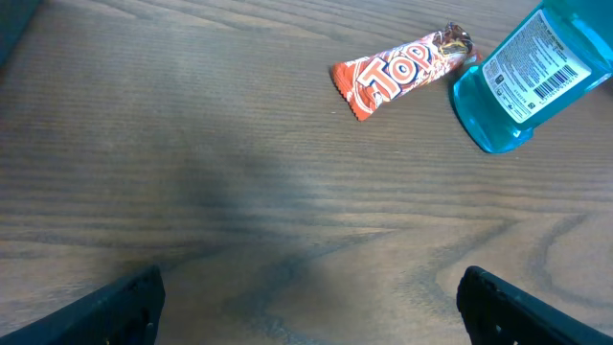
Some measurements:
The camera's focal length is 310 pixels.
[request] What's the camera depth reading for the bottle, in cm? Answer in a sentence.
[reply] Measured from the camera, the bottle is 20.7 cm away.
[request] Q: in the gripper's own frame, how should the end effector translate to align with the bottle, in cm? Answer in a sentence.
[reply] To line the gripper up with the bottle, it should move 16.3 cm to the right and 4.8 cm up.
